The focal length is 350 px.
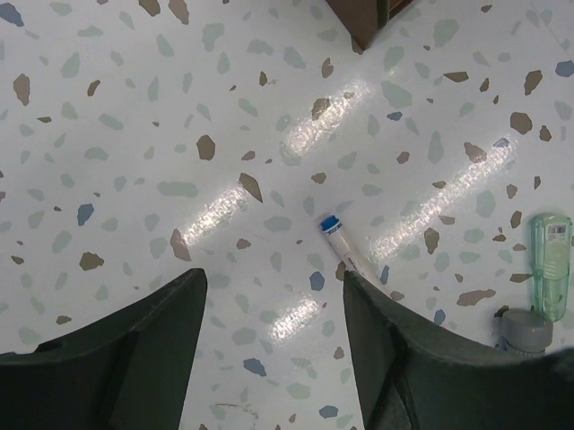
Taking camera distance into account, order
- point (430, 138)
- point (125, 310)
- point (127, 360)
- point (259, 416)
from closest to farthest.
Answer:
point (127, 360), point (125, 310), point (430, 138), point (259, 416)

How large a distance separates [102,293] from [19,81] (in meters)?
0.173

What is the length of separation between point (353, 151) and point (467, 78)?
10.1 centimetres

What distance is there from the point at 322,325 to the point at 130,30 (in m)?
0.270

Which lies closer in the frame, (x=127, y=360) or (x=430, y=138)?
(x=127, y=360)

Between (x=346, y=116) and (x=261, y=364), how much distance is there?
21.0 cm

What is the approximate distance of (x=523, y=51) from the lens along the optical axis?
25.7 cm

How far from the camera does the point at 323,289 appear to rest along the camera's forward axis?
28.0cm

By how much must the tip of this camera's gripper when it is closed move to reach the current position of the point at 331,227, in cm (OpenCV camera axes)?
(3.7, -1.8, 11.2)

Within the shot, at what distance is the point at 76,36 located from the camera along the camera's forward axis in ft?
0.843

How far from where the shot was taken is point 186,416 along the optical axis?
294 millimetres

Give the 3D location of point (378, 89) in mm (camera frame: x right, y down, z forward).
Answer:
(65, -96, 261)

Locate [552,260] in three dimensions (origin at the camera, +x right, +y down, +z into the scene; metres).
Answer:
(0.197, 0.032, 0.262)

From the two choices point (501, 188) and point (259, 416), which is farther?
point (259, 416)

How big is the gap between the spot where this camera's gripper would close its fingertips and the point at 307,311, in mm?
145

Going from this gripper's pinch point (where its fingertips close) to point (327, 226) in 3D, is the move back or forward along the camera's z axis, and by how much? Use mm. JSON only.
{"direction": "forward", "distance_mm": 113}

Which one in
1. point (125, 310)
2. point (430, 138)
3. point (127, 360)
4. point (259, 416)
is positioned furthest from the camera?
point (259, 416)

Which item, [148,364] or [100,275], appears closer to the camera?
[148,364]

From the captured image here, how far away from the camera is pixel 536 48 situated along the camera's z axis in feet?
0.842

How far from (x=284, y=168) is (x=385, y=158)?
0.077m

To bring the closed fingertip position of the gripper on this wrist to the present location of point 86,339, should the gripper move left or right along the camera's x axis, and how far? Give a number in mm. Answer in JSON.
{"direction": "left", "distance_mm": 37}

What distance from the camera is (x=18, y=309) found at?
28.3cm

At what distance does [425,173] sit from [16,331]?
355 millimetres

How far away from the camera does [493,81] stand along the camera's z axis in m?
0.260

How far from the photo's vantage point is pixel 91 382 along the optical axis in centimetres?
6.2

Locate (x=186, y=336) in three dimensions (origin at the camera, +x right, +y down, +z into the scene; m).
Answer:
(-0.036, 0.041, 0.119)

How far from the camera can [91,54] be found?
25.9 centimetres
